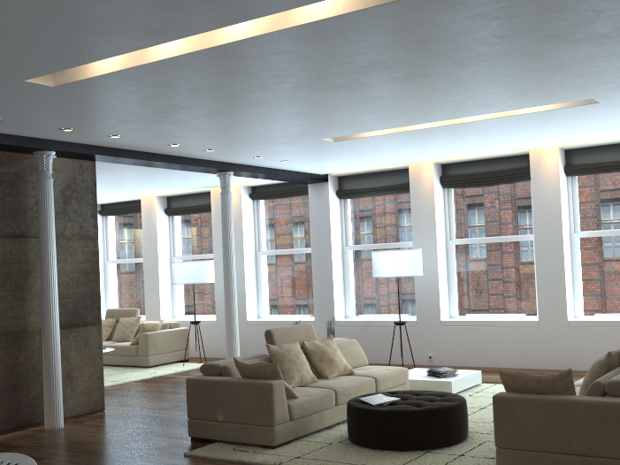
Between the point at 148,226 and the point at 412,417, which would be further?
the point at 148,226

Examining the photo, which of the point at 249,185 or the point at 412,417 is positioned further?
the point at 249,185

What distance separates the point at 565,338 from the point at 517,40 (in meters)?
6.26

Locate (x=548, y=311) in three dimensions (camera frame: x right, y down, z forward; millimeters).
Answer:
(3232, 1072, 10583)

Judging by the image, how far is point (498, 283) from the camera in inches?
446

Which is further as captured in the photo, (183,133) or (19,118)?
(183,133)

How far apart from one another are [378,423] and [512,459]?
1286mm

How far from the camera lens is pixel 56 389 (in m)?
8.14

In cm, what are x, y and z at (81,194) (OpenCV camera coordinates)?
(-261, -44, 898)

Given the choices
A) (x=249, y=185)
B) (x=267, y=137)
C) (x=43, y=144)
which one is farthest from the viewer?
(x=249, y=185)

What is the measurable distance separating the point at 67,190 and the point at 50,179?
56 cm

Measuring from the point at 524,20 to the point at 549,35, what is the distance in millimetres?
434

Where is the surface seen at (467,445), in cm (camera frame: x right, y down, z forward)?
(130, 177, 646)

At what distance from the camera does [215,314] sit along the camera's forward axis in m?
14.3

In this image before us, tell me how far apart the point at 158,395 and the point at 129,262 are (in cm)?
598

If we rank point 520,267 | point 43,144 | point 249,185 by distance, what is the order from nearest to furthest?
point 43,144 → point 520,267 → point 249,185

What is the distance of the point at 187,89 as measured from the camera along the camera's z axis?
618cm

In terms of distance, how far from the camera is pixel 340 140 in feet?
29.9

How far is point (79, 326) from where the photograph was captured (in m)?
8.83

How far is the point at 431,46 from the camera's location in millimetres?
5240

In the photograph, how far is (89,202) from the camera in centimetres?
907

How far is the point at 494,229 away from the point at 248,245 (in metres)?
4.39

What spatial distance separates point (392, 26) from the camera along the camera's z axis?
475 centimetres
